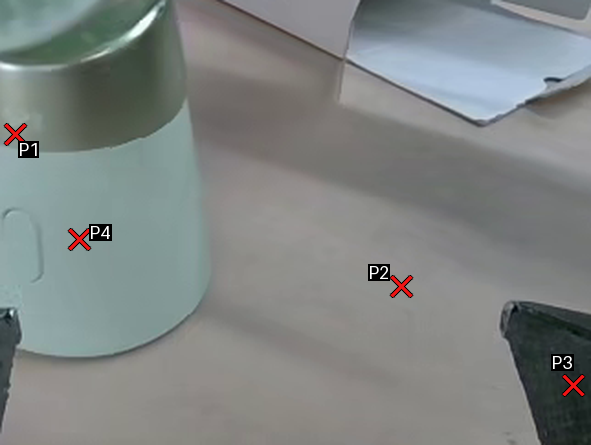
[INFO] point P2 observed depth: 25.0 cm
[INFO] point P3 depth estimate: 8.7 cm
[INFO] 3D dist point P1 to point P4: 3.2 cm
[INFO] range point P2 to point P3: 16.4 cm
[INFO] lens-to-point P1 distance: 17.5 cm
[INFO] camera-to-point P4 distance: 18.9 cm
